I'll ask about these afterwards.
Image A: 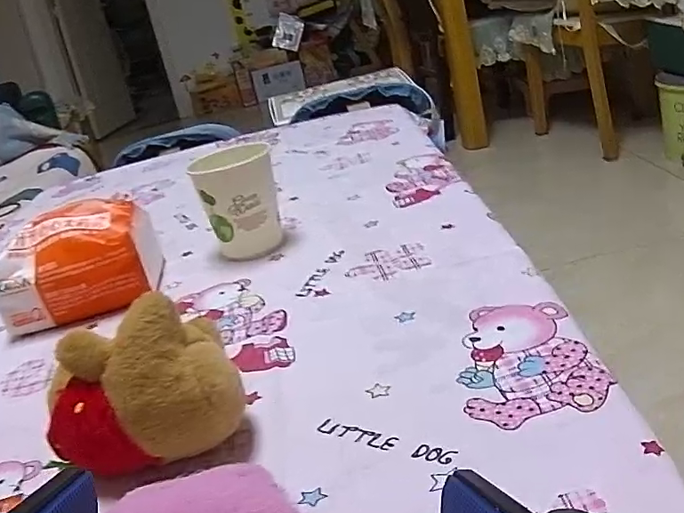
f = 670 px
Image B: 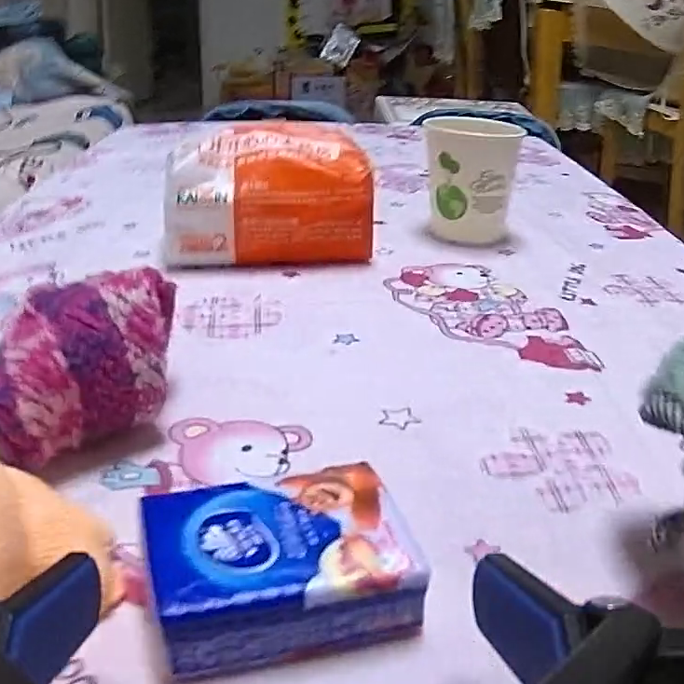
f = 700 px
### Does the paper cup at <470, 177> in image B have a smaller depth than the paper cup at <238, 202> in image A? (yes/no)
yes

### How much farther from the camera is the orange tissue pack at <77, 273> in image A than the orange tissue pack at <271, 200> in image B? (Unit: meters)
0.076

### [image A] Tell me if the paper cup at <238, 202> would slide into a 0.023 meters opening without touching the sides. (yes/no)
no

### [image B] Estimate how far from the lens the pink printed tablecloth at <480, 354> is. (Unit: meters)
0.289

